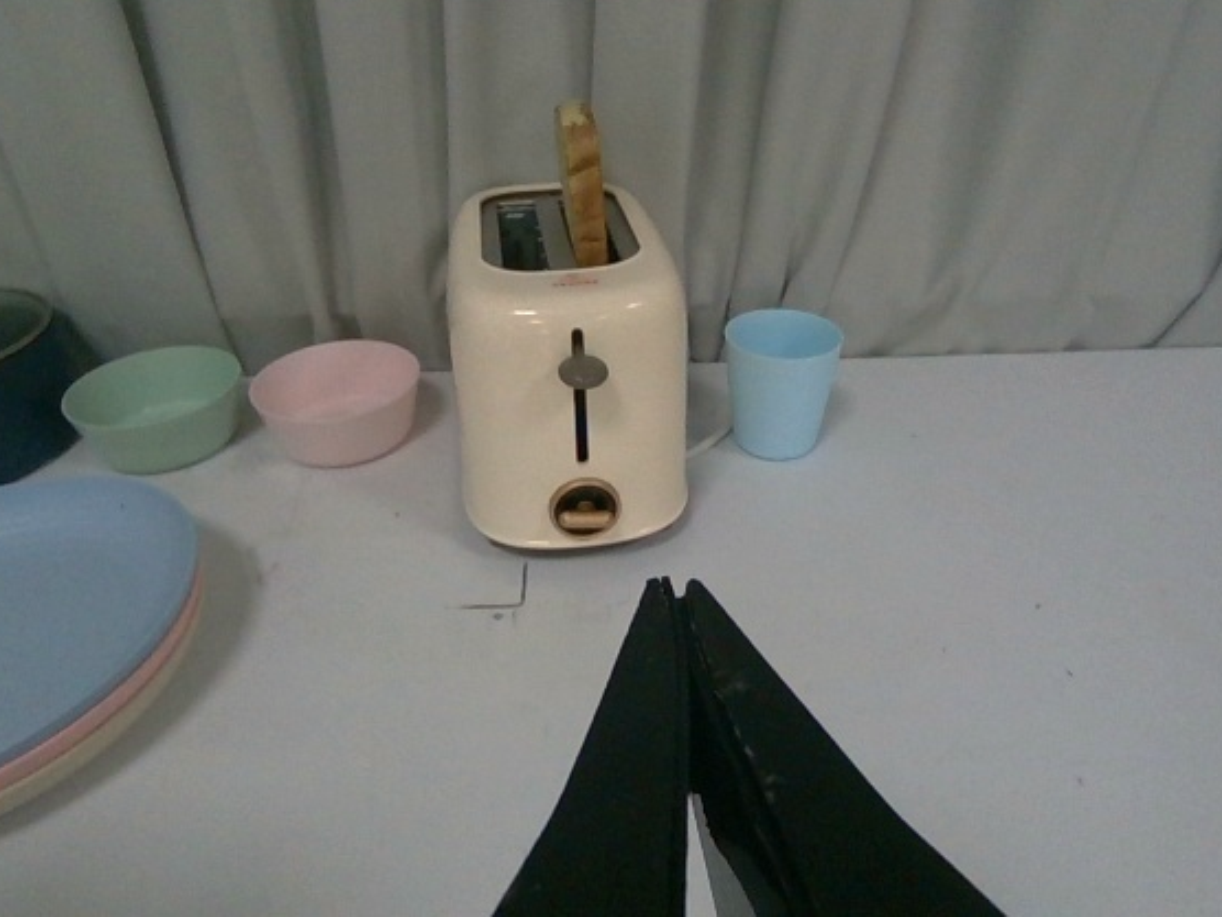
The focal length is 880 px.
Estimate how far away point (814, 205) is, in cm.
63.1
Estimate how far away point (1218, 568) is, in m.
0.49
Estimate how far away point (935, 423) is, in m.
0.63
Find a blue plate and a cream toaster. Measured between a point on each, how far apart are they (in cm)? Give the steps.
Blue plate: pixel (18, 599), depth: about 48.2 cm
Cream toaster: pixel (570, 357), depth: about 43.4 cm
Difference in the image plane: about 33.3 cm
Depth difference = 48.2 - 43.4 = 4.8 cm
Total distance = sqrt(difference in the image plane^2 + depth difference^2) = sqrt(33.3^2 + 4.8^2) = 33.6 cm
